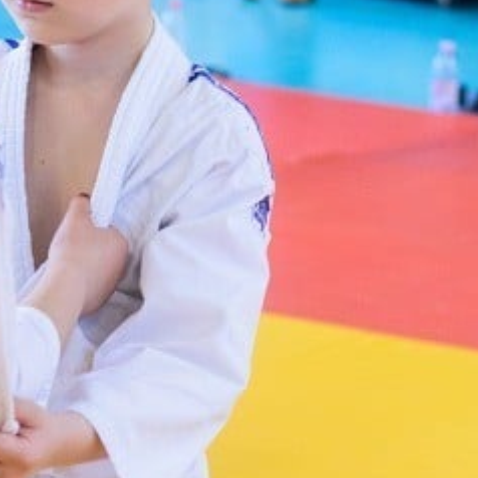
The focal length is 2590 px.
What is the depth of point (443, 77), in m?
8.688
